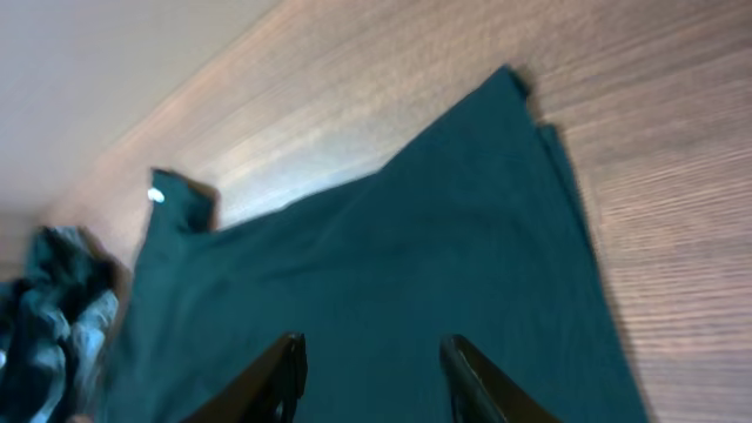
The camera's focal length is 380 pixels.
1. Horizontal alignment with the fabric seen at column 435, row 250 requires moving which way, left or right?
right
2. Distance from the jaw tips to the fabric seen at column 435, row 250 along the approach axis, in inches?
6.4
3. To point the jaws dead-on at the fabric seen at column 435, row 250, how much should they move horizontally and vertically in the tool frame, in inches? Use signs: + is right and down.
[1.7, 2.6]
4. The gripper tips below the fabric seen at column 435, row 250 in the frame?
yes
